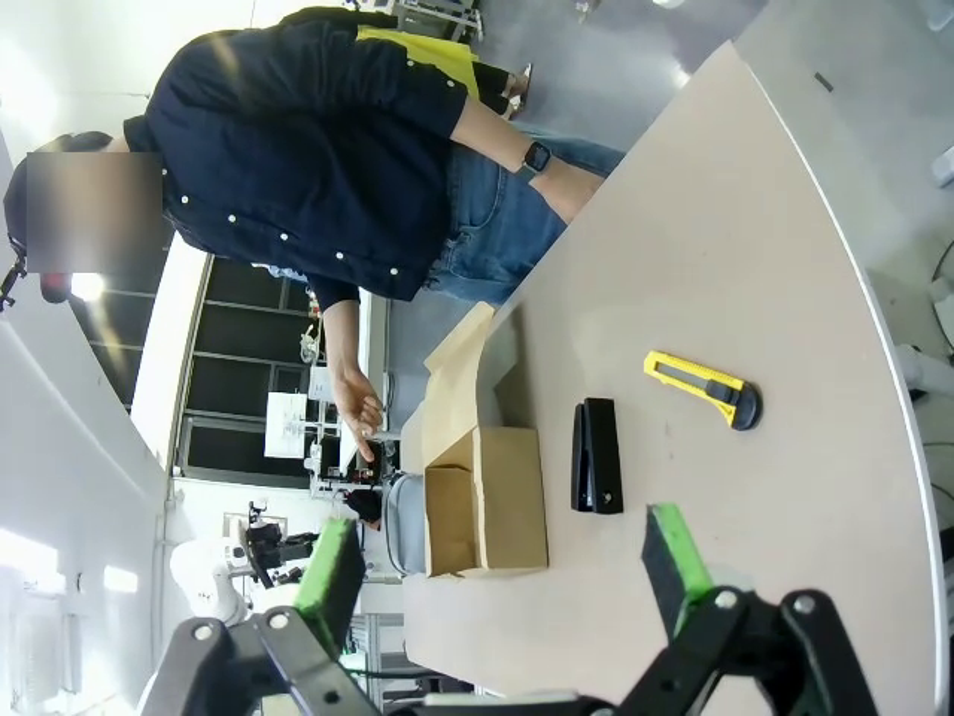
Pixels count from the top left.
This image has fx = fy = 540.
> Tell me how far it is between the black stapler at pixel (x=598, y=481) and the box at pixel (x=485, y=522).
Straight line: 16.4 cm.
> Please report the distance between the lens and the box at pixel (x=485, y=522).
I'd estimate 61.8 cm.
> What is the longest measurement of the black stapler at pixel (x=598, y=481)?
My estimate is 11.7 cm.
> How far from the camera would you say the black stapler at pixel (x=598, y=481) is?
Around 51.9 cm.
